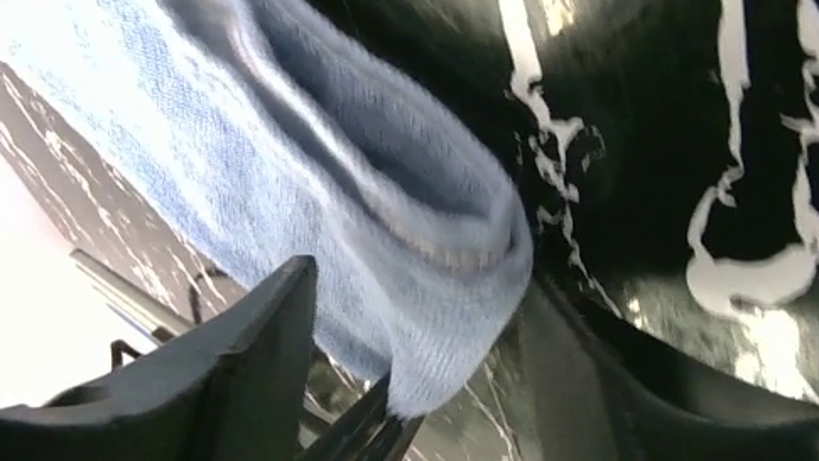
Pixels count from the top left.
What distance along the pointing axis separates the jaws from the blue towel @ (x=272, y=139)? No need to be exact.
Still 0.02 m.

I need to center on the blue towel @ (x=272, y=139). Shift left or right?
left

